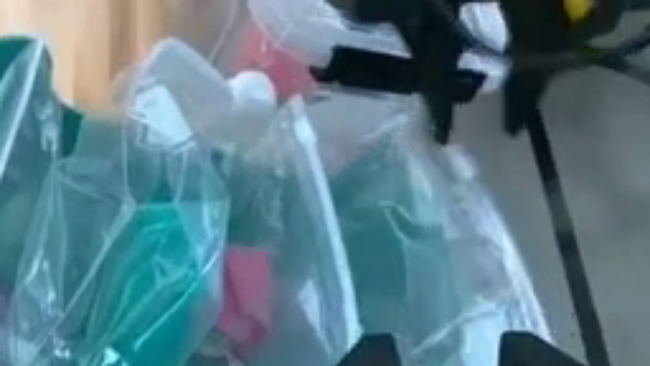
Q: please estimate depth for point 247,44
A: Looks like 525 millimetres.
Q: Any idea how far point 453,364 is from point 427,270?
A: Straight line: 63 millimetres.
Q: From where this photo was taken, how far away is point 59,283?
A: I'd say 331 millimetres.
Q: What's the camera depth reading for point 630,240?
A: I'd estimate 2120 millimetres.
